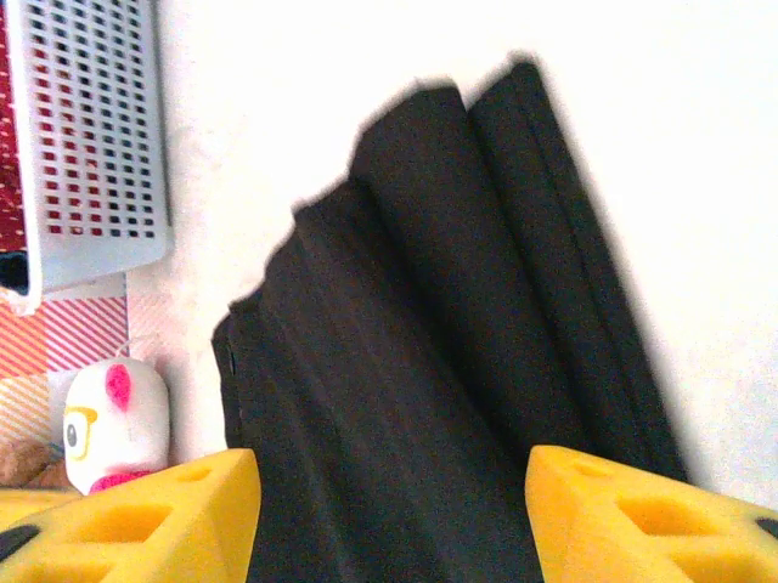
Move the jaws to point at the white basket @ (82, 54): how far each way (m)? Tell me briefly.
Move the gripper 0.231 meters left and 0.077 meters up.
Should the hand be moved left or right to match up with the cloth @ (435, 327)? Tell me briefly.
Right!
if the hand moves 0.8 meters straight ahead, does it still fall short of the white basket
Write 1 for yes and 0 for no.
0
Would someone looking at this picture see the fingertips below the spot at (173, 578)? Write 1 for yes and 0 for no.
0.
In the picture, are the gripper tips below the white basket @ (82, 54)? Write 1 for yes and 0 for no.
1.
